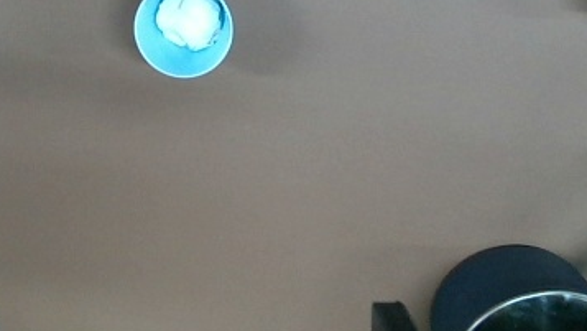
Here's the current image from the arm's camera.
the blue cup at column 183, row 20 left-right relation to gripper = left
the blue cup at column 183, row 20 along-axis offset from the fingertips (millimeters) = 386
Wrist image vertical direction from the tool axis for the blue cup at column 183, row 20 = up
